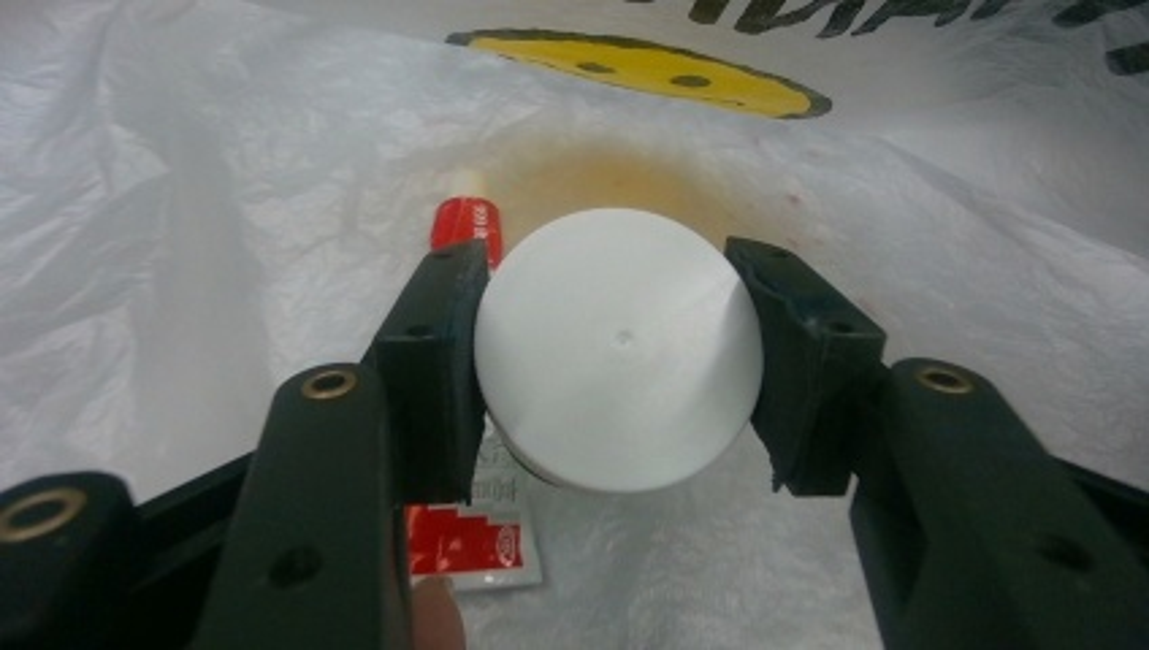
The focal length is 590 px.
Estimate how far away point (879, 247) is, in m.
0.225
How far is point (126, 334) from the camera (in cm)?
15.8
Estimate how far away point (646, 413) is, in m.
0.089
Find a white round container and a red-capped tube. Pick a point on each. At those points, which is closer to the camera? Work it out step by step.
White round container: at (616, 342), depth ≈ 9.2 cm
Red-capped tube: at (467, 223), depth ≈ 18.5 cm
Depths: 9.2 < 18.5
Closer to the camera: white round container
